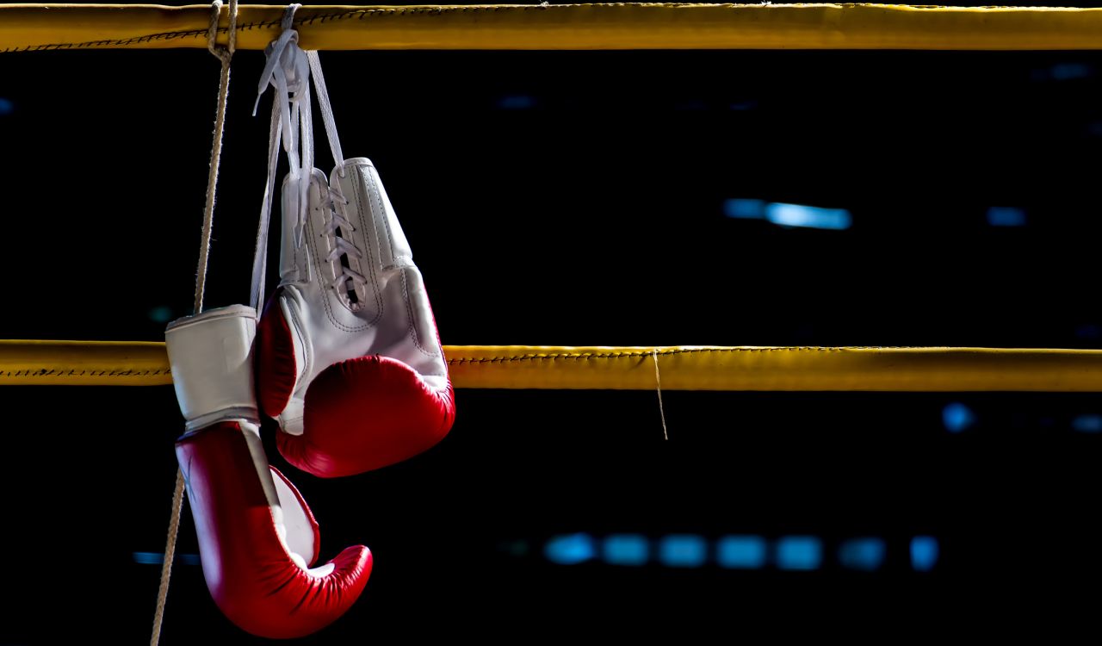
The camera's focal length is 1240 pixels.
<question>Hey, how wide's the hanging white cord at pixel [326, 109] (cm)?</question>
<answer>approximately 0.9 cm</answer>
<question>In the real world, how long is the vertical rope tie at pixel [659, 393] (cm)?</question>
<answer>approximately 8.4 cm</answer>
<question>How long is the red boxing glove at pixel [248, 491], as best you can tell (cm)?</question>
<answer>approximately 27.8 cm</answer>
